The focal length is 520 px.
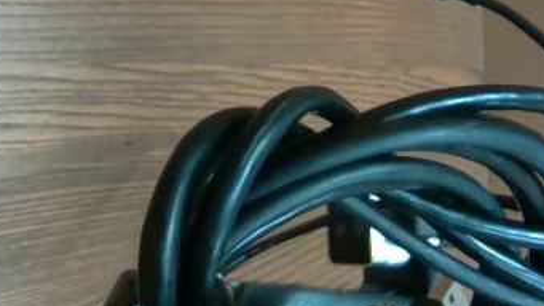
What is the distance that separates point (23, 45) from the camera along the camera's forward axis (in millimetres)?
308

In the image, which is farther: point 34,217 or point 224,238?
point 34,217

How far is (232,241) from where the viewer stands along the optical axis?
8.8cm

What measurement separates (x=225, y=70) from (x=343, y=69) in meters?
0.183

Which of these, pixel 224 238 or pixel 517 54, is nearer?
pixel 224 238

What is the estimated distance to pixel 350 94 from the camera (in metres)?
0.595

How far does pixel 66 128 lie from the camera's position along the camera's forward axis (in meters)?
0.334

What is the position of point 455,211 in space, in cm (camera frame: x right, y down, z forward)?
(3.6, 1.1, 11.3)

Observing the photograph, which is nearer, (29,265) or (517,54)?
(29,265)

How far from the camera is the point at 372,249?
0.902 ft

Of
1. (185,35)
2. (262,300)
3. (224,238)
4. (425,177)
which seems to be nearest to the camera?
(224,238)

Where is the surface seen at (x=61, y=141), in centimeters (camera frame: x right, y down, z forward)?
(-14.1, -0.7, 33.1)

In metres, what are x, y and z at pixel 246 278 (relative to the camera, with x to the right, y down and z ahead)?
(-0.025, 0.112, 0.475)

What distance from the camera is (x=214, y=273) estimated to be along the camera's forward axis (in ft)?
0.275

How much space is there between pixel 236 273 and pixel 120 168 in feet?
0.517

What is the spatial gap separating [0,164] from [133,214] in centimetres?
10.8

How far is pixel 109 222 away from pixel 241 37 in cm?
20.3

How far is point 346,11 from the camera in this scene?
1.933ft

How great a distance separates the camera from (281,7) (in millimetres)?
502

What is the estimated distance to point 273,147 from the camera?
0.087 metres

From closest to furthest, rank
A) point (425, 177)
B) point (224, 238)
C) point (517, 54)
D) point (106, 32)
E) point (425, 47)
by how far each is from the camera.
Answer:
1. point (224, 238)
2. point (425, 177)
3. point (106, 32)
4. point (425, 47)
5. point (517, 54)

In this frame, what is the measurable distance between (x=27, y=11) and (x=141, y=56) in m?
0.092

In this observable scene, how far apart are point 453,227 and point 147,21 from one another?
0.320m
